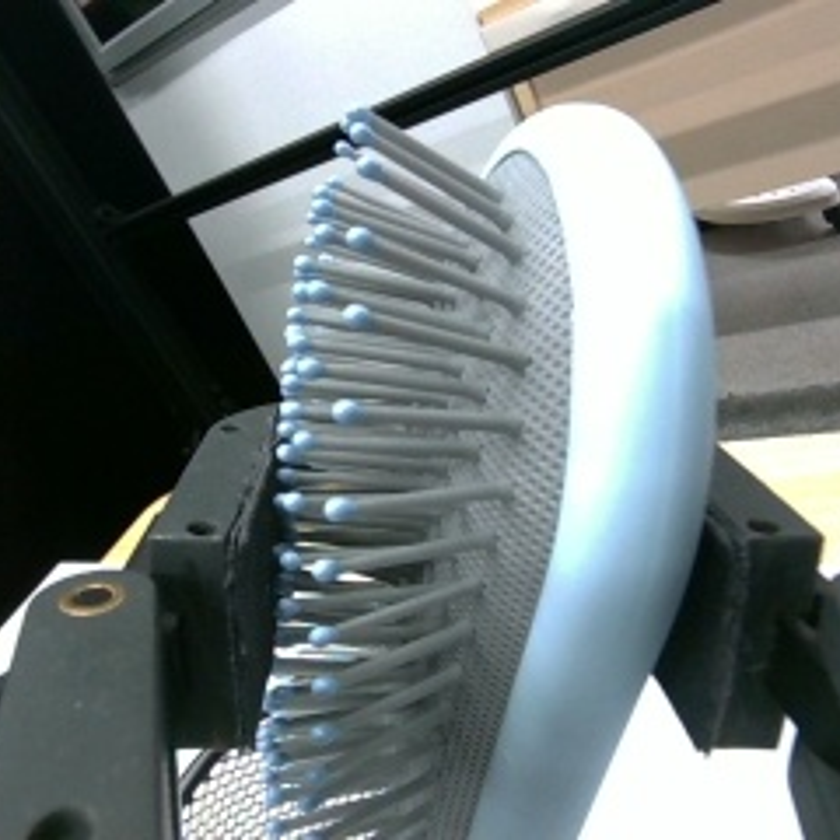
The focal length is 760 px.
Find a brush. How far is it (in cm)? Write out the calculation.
Location: (498, 428)
Opposite edges: (283, 461), (706, 486)
Apparent size = sqrt((706 - 283)^2 + (486 - 461)^2) = 424 px
Real size ≈ 4.5 cm
Depth = focal length * real size / apparent size = 760 * 4.5 / 424 = 8.1 cm
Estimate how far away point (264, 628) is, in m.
0.08
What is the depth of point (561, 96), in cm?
119.6
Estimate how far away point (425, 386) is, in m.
0.09
